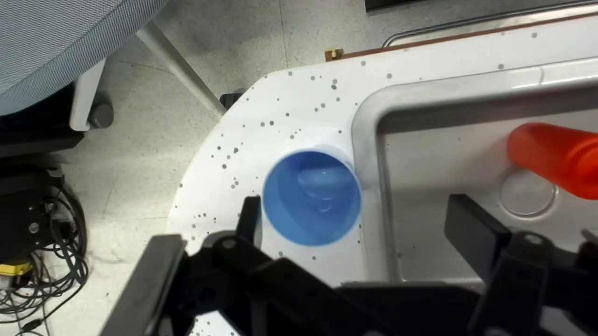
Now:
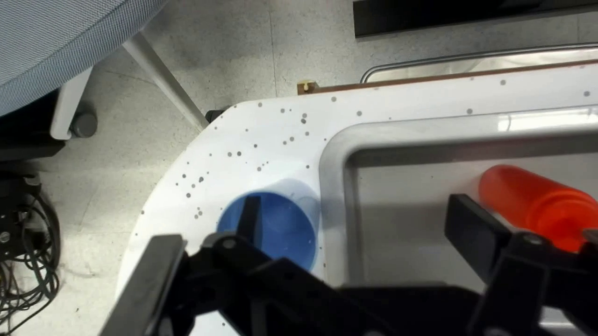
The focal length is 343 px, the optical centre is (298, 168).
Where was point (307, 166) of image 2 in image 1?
[339, 131]
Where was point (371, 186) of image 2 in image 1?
[400, 152]
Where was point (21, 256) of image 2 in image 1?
[50, 246]
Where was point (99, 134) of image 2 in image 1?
[116, 124]
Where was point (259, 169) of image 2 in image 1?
[291, 137]
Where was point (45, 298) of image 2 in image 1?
[76, 285]
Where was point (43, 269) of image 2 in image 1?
[72, 257]
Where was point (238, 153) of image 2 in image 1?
[271, 122]
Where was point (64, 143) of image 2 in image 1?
[83, 134]
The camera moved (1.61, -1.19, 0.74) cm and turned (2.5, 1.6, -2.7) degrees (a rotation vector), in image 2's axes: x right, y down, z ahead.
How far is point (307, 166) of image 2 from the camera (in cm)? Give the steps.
Same point in image 1: (339, 131)
Lens distortion: small
Corrected for the turn = (339, 131) rotated by (-2.5, -1.6, 2.7) degrees = (331, 148)
Parallax in x = 331 - 307 = 24 px
Pixels from centre = 331 - 298 = 33 px
Depth = (focal length × move right - pixels from centre × move ahead) / parallax = (343 × 1.61 - 33 × 0.74) / 24 = (552.23 - 24.42) / 24 = 527.81 / 24 = 22.0 cm
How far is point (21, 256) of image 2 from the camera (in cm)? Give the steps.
Same point in image 1: (50, 246)
Lens distortion: small
Corrected for the turn = (50, 246) rotated by (-2.5, -1.6, 2.7) degrees = (29, 251)
Parallax in x = 29 - 21 = 8 px, too small to triangulate
Depth by eye ≈ 92.6 cm
